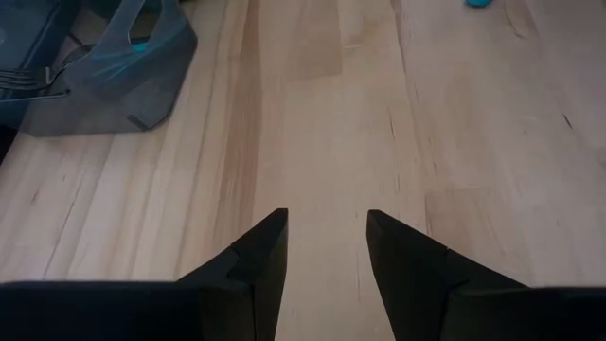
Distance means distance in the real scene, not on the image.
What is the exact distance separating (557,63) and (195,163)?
26.3 cm

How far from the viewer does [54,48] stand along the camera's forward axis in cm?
34.8

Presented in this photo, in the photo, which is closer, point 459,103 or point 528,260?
point 528,260

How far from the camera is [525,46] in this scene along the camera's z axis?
211 mm

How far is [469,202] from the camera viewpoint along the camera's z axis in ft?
0.58

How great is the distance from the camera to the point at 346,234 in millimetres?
186

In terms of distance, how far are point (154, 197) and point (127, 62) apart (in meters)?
0.10

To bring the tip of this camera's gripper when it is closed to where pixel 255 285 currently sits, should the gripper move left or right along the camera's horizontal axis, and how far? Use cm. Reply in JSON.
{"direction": "left", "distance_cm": 2.0}

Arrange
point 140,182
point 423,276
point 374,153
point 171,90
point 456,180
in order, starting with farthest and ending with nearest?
1. point 171,90
2. point 140,182
3. point 374,153
4. point 456,180
5. point 423,276

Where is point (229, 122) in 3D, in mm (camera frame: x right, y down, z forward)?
(-61, -41, 248)

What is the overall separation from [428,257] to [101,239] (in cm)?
24.4

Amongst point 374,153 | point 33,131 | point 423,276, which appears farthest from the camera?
point 33,131

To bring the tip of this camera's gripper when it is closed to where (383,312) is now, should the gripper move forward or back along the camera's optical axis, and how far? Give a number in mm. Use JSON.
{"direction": "forward", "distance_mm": 54}

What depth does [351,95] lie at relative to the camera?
0.754 ft

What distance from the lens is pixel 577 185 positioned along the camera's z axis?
0.17 metres

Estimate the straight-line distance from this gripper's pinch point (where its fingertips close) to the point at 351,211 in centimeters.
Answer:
8.4

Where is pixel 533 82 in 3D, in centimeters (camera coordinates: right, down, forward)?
(14.9, -5.9, 19.8)

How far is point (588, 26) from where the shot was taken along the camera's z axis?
205mm

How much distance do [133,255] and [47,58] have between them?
28.0 centimetres

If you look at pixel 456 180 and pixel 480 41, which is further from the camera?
pixel 480 41

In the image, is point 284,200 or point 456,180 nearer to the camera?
point 456,180

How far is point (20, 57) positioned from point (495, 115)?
0.44 metres

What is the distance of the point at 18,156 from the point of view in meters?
0.30

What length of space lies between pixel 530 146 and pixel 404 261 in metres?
0.16

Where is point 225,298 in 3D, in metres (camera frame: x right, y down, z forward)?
(-0.011, 0.018, 0.044)

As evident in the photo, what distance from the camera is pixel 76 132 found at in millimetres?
284

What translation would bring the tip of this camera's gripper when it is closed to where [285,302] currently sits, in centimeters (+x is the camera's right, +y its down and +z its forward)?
(-2.1, 5.6, 6.8)
